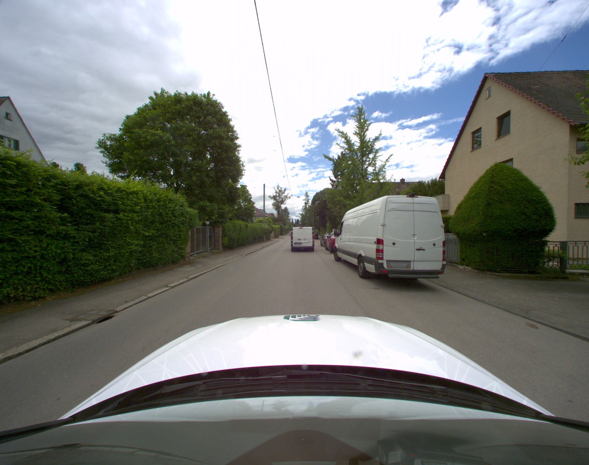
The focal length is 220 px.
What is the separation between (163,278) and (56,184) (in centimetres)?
373

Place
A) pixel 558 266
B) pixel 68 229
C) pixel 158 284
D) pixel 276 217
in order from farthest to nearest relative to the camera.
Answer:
pixel 276 217 > pixel 558 266 > pixel 158 284 > pixel 68 229

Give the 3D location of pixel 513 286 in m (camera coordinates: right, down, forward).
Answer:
(5.75, 1.46, 5.90)

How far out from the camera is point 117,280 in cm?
680

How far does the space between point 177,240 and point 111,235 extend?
12.0 ft

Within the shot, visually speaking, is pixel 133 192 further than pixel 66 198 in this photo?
Yes

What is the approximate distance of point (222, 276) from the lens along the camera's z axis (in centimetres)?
805

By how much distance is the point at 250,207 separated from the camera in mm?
36573

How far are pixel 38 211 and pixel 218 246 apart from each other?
37.8 feet

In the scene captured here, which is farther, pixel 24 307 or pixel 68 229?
pixel 68 229

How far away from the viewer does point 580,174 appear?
15.6 ft

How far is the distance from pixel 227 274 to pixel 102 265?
3598 millimetres

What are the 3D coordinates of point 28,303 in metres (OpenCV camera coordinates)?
(-5.70, 1.51, 4.66)

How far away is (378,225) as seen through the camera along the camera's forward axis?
20.3 ft

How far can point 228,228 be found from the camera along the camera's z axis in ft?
54.9

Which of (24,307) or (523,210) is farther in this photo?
(523,210)

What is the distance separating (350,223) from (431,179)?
99.2 feet

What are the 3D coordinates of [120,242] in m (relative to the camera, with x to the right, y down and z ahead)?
(-5.37, 0.34, 6.64)

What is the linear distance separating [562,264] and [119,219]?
14.8 meters

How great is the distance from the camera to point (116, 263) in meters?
6.66

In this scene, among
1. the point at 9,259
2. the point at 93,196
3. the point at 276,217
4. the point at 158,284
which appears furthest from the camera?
the point at 276,217

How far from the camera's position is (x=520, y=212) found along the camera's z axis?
23.0 ft

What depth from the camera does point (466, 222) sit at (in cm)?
797
